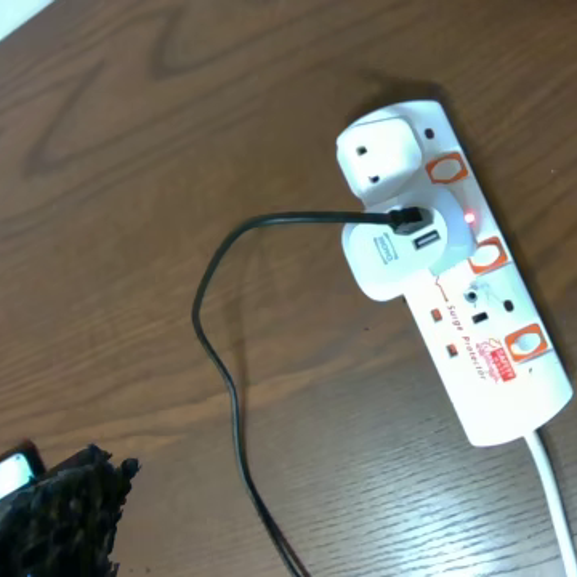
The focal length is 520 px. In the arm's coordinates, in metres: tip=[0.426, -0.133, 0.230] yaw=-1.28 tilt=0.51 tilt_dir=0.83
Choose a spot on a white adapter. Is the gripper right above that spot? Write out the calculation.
White adapter: pixel (390, 262)
Spot straight below the gripper: (459, 348)
Error right in the picture ≈ -0.033 m
Error up in the picture ≈ 0.049 m
Picture right, in the arm's axes = (cos(yaw), sin(yaw)) = (cos(-1.28), sin(-1.28)) = (0.287, -0.958)
Picture up, in the arm's axes = (-sin(yaw), cos(yaw)) = (0.958, 0.287)
Move = error right × picture right + error up × picture up = -0.033 × (0.287, -0.958) + 0.049 × (0.958, 0.287) = (0.037, 0.046) m
Goal = tip + move = (0.426, -0.133) + (0.037, 0.046) = (0.463, -0.087) m
Distance to move = √(0.037² + 0.046²) = 0.059 m
Lined up (within 0.02 m)? 0.059 ≥ 0.02, so no
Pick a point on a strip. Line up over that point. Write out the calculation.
Strip: pixel (491, 347)
Spot straight below the gripper: (459, 348)
Error right in the picture ≈ 0.018 m
Error up in the picture ≈ 0.001 m
Picture right, in the arm's axes = (cos(yaw), sin(yaw)) = (cos(-1.28), sin(-1.28)) = (0.287, -0.958)
Picture up, in the arm's axes = (-sin(yaw), cos(yaw)) = (0.958, 0.287)
Move = error right × picture right + error up × picture up = 0.018 × (0.287, -0.958) + 0.001 × (0.958, 0.287) = (0.006, -0.017) m
Goal = tip + move = (0.426, -0.133) + (0.006, -0.017) = (0.432, -0.150) m
Distance to move = √(0.006² + (-0.017)²) = 0.018 m
Lined up already (within 0.02 m)? 0.018 < 0.02, so yes
